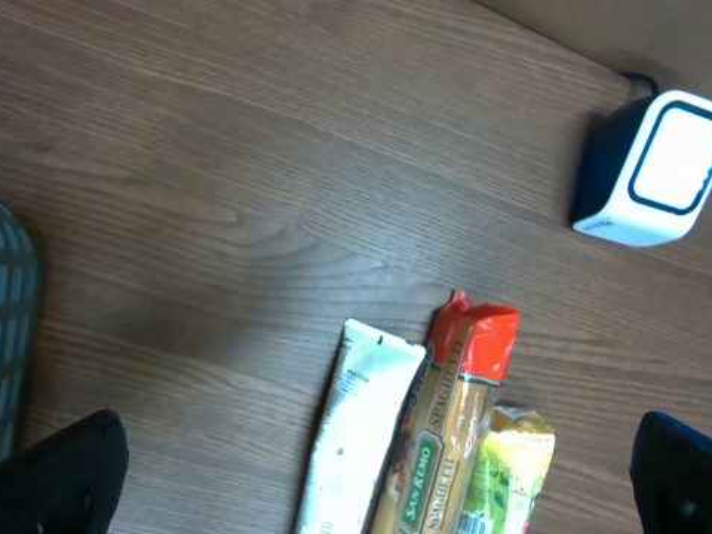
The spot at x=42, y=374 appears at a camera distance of 14.4 in.
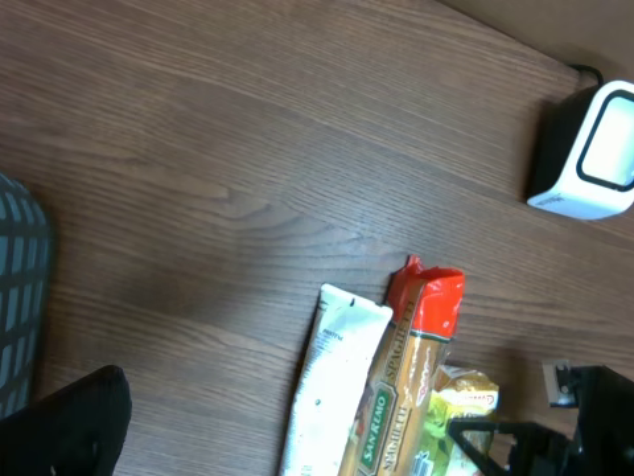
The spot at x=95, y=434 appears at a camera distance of 3.4 in.
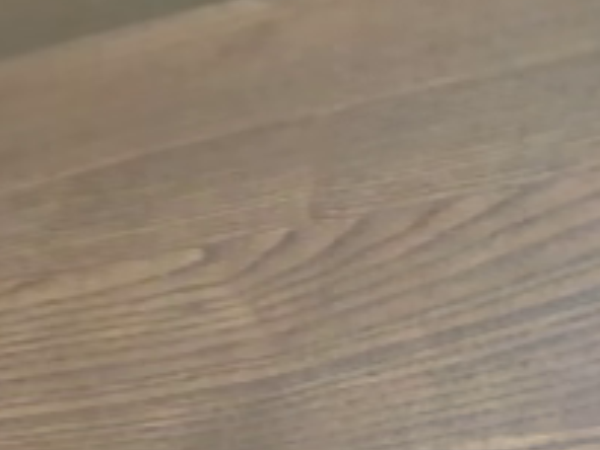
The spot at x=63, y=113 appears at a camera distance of 21.4 in.
